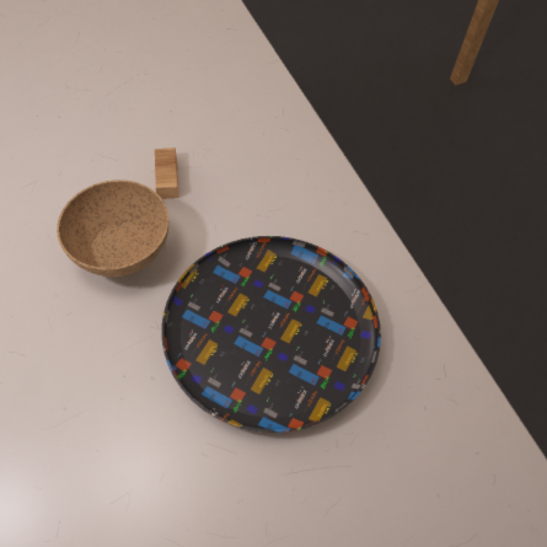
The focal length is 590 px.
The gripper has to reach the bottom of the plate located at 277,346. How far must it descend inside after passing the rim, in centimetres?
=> 1.2
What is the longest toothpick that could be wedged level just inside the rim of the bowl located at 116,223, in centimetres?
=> 10.4
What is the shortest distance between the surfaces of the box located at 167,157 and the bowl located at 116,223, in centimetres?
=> 2.9
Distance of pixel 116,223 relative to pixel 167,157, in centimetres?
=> 9.7
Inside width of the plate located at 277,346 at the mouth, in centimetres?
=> 20.2
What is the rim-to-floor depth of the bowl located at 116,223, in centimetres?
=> 4.2
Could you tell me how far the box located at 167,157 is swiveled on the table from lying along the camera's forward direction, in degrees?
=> 11
